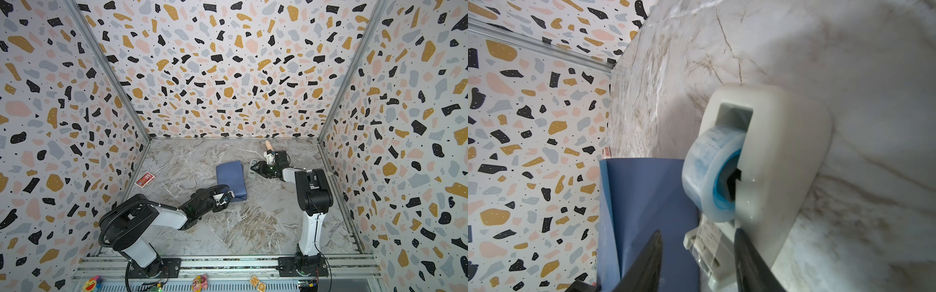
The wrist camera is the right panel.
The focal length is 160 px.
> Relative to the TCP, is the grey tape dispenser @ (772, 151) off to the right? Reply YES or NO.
YES
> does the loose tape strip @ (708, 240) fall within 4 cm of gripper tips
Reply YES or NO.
YES
